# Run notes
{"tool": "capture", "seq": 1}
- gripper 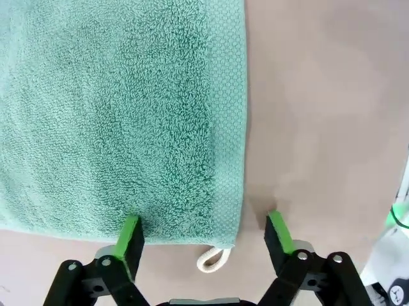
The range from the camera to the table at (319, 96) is 4.5 inches.
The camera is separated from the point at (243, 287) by 7.0 inches.
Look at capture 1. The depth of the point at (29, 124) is 4.8 inches.
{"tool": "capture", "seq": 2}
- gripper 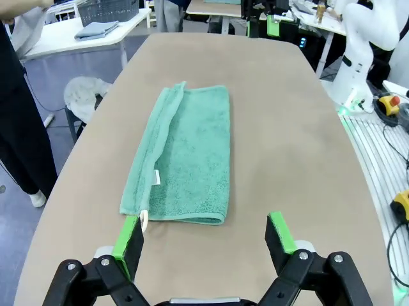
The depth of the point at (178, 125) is 18.4 inches.
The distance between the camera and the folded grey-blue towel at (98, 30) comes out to 32.4 inches.
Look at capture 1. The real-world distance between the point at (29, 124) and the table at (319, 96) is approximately 7.1 inches.
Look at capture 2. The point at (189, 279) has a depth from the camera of 11.0 inches.
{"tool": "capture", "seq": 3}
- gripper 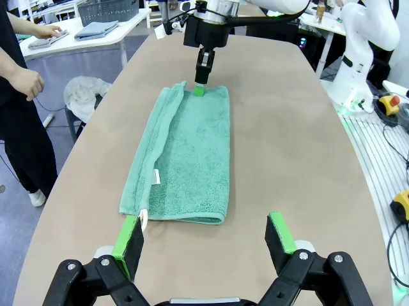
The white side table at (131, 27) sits 37.6 inches from the camera.
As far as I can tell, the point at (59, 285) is 2.8 inches from the camera.
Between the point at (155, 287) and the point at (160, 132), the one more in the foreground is the point at (155, 287).
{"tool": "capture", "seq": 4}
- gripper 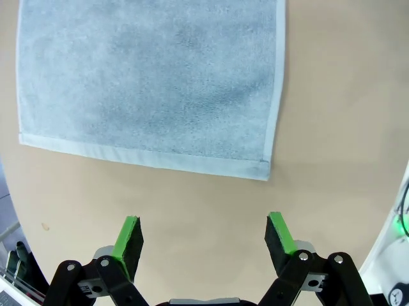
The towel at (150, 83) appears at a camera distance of 8.2 inches.
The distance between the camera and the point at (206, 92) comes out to 7.9 inches.
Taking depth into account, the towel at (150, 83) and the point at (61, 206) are 9.2 inches apart.
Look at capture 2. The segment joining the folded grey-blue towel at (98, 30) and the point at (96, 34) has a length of 0.8 inches.
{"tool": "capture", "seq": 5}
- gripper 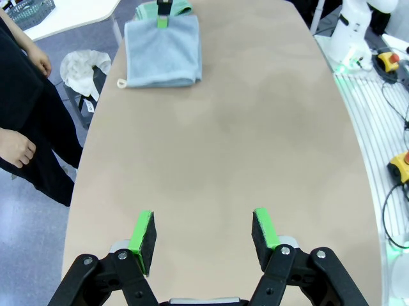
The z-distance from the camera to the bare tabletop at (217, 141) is 17.6 inches.
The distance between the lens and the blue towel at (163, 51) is 19.7 inches.
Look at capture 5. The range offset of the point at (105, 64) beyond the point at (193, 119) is 31.4 inches.
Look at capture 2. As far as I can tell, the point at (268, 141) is 17.7 inches from the camera.
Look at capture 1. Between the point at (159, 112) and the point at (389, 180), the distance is 6.6 inches.
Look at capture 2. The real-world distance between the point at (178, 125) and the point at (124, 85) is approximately 9.0 inches.
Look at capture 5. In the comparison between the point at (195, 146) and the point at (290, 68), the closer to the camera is the point at (195, 146).
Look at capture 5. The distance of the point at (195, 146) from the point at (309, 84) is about 12.7 inches.
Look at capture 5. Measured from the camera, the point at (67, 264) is 13.6 inches away.
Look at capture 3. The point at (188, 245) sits 12.2 inches from the camera.
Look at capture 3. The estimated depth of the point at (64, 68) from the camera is 98.3 inches.
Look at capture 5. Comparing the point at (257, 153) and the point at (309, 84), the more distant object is the point at (309, 84).
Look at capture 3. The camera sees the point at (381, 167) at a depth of 23.3 inches.
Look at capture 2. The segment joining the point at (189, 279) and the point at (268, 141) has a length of 11.8 inches.
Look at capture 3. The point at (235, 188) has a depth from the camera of 14.8 inches.
